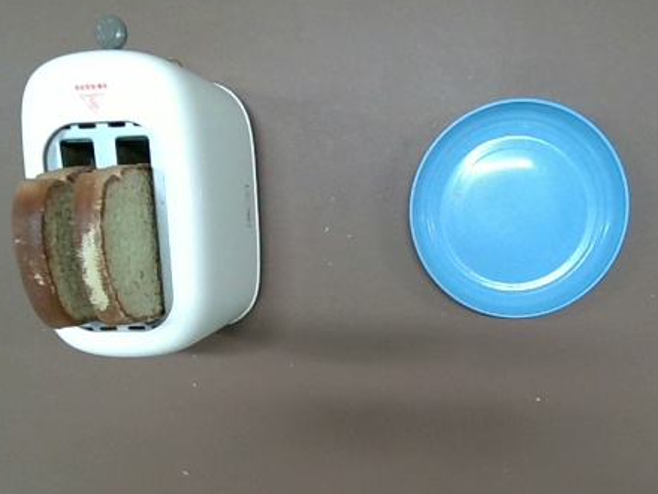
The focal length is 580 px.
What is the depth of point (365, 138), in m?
0.551
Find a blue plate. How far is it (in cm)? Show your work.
Pixel: (521, 190)
Endpoints: (410, 208), (628, 208)
Apparent size = 628 - 410 = 218 px
Actual size ≈ 19.7 cm
Distance from the camera = focal length · actual size / apparent size = 580 · 19.7 / 218 = 52.4 cm
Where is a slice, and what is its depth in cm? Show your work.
Pixel: (115, 219)
Endpoints: (110, 168), (124, 324)
Apparent size = √((124 - 110)² + (324 - 168)²) = 157 px
Actual size ≈ 10.1 cm
Distance from the camera = focal length · actual size / apparent size = 580 · 10.1 / 157 = 37.3 cm
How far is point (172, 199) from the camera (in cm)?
41.1
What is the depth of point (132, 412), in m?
0.616
